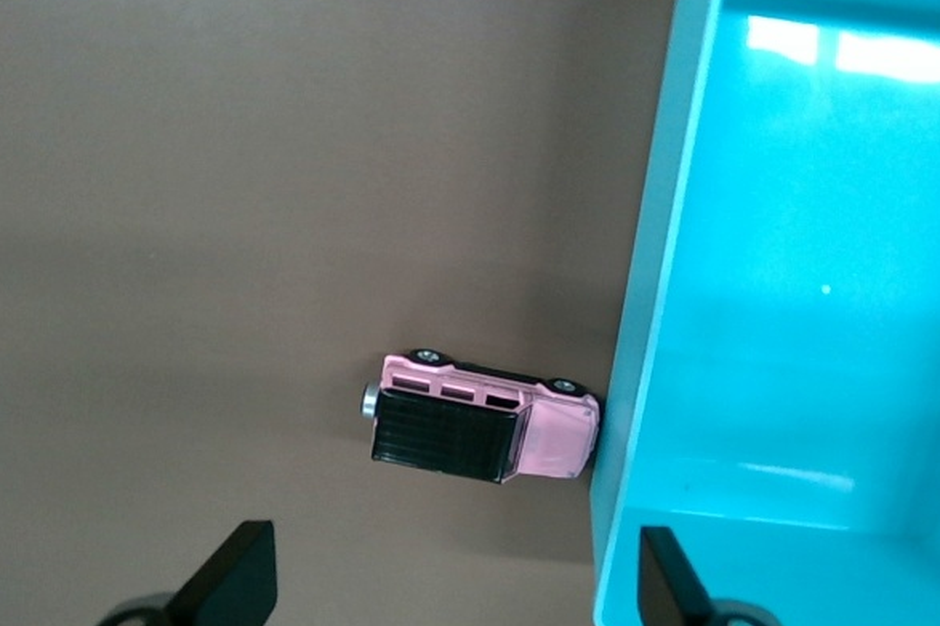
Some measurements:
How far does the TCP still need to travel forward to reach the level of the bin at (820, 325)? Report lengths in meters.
Approx. 0.178 m.
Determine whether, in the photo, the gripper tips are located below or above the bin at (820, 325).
Below.
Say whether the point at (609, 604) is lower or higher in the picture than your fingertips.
Lower.
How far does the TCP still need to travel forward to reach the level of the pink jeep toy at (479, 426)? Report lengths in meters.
Approx. 0.142 m.
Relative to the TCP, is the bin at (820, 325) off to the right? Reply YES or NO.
YES.
